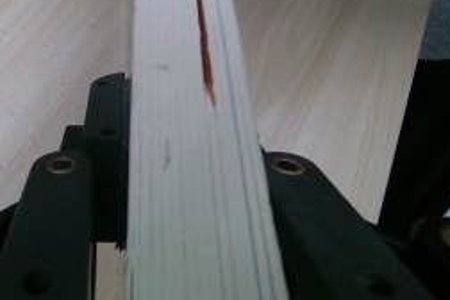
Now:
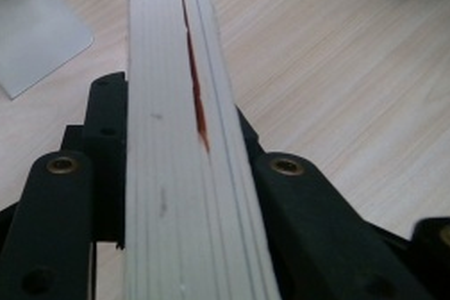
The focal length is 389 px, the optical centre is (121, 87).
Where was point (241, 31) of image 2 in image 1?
out of view
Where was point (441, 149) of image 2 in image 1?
hidden
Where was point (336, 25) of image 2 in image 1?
[111, 37]
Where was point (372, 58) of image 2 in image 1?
hidden
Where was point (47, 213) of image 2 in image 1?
on the gripper
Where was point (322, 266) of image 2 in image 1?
on the gripper
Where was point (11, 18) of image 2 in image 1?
out of view
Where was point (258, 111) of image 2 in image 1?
hidden
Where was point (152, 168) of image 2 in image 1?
moved
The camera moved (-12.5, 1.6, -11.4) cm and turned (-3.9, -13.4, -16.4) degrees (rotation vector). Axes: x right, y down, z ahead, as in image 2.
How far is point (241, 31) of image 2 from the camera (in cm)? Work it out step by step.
In image 1: out of view, so can't triangulate
Depth by eye ≈ 32.1 cm
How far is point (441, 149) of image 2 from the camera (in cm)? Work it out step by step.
In image 1: hidden, so can't triangulate
Depth by eye ≈ 27.3 cm
